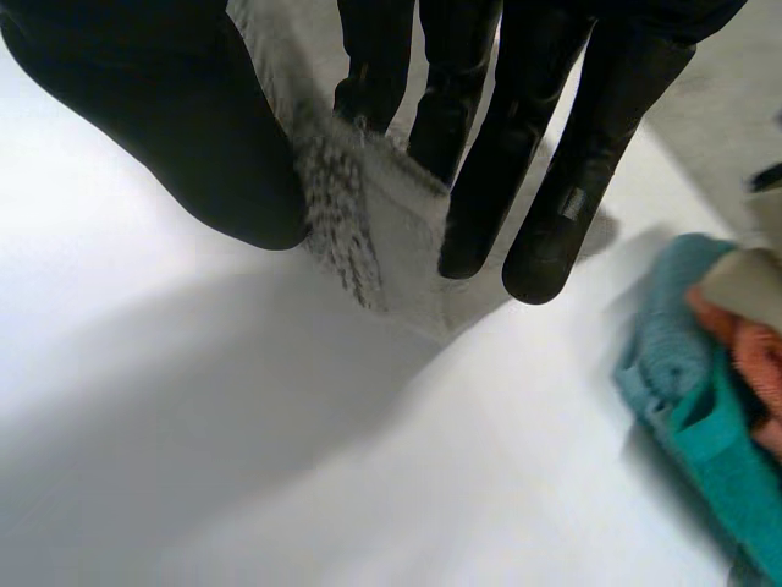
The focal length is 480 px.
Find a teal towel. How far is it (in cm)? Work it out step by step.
Position in the image: (739, 482)
Endpoints: (697, 486), (770, 460)
Size in the image = sqrt((770 - 697)^2 + (486 - 460)^2) = 77 px
Real size: about 3.9 cm
Distance from the camera = focal length * real size / size in the image = 480 * 3.9 / 77 = 24.3 cm
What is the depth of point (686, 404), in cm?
25.0
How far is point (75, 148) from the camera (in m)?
0.192
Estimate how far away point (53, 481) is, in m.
0.145
